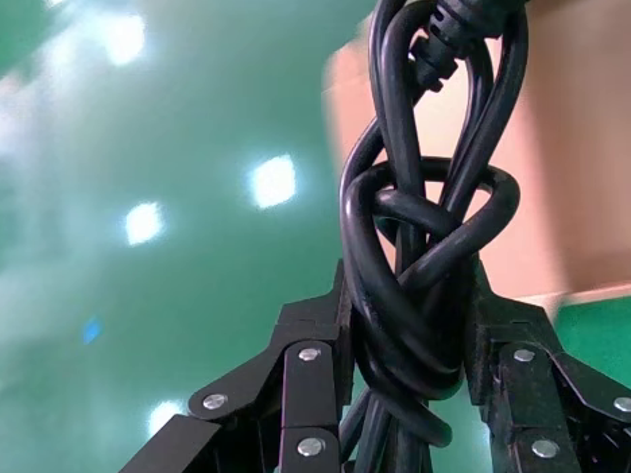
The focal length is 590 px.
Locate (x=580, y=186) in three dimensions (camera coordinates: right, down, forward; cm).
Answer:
(18.9, -3.6, 40.3)

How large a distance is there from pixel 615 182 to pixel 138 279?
1.946ft

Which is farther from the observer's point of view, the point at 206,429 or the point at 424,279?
the point at 424,279

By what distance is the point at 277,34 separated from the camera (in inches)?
23.43

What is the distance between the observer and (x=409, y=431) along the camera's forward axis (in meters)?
0.145

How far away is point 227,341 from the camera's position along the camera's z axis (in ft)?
2.204

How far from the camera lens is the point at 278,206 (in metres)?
0.606

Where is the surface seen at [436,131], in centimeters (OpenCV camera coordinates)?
(9.7, -8.4, 46.9)

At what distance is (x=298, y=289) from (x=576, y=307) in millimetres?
277

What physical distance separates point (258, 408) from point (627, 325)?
1.171 feet

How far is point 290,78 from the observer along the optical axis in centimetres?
58.6

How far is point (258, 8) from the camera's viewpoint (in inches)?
24.04

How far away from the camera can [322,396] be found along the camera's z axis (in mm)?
106

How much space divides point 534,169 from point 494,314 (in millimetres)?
298

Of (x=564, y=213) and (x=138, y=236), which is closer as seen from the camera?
(x=564, y=213)

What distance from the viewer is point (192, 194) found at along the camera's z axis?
2.291 feet

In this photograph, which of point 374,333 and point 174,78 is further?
point 174,78

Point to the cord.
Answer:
(417,235)
